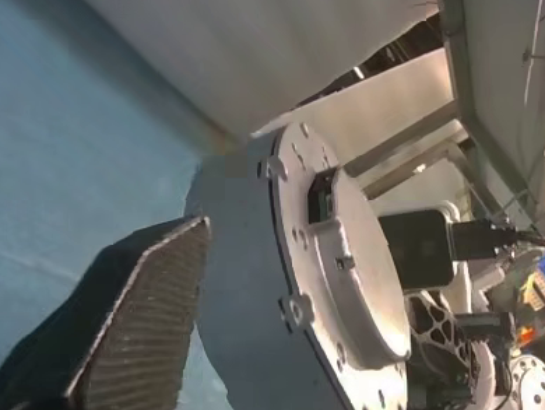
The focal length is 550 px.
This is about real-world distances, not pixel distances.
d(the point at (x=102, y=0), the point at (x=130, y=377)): 621 millimeters
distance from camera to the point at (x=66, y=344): 66 millimeters
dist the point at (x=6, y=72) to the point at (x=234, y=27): 398 millimeters
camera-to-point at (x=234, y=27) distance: 741 millimeters
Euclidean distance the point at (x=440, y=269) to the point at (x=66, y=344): 227 millimeters
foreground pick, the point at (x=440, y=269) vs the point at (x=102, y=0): the point at (x=440, y=269)
